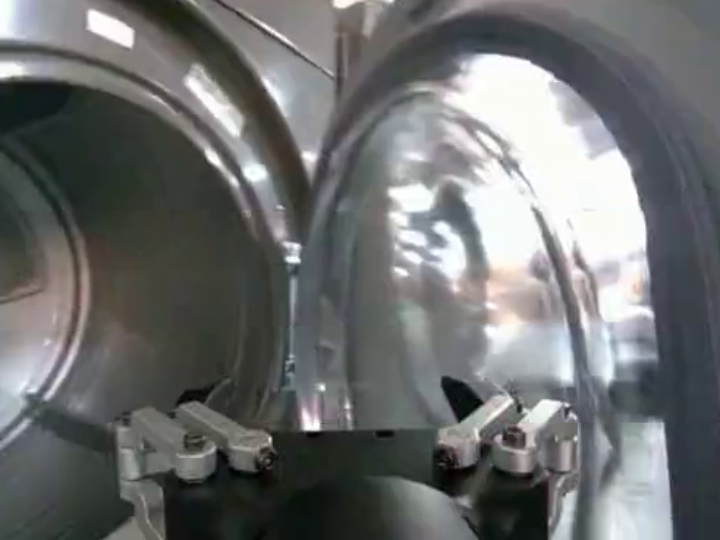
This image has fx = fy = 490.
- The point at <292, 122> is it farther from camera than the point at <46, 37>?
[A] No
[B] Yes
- B
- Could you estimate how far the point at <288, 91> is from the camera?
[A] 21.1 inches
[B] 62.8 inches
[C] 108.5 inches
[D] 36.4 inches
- A
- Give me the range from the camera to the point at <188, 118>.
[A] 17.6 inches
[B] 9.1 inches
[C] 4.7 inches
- A
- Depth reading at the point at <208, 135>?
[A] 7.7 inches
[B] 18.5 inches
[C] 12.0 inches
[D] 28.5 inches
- B
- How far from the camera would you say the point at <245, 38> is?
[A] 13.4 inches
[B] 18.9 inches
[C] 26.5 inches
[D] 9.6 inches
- B
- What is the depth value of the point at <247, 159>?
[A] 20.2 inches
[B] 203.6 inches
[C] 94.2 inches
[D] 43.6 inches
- A
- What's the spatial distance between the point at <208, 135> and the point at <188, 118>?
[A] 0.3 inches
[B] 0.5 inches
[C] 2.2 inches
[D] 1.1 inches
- D
